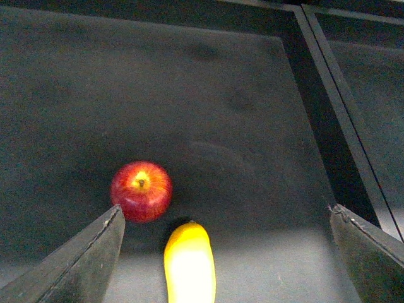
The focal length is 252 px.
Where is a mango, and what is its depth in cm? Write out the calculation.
Location: (190, 265)
Endpoints: (164, 265), (213, 260)
Span in pixels = sqrt((213 - 164)**2 + (265 - 260)**2) = 49 px
Real span ~ 5.9 cm
Distance = focal length * real span / span in pixels = 252 * 5.9 / 49 = 30.3 cm
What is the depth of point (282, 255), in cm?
35.9
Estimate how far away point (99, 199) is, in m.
0.35
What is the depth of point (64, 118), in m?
0.41
